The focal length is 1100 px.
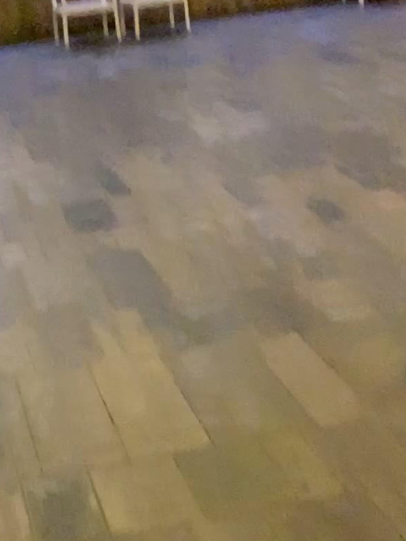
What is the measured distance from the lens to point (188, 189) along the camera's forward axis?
4685 mm

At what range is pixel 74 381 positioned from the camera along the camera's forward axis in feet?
9.70

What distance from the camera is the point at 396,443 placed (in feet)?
8.27

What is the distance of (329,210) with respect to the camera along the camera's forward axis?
4.29 meters

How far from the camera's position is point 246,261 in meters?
3.83

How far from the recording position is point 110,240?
4135 mm

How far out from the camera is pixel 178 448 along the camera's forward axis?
101 inches

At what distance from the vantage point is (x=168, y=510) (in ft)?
7.50

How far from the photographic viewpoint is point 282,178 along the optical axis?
4681 millimetres
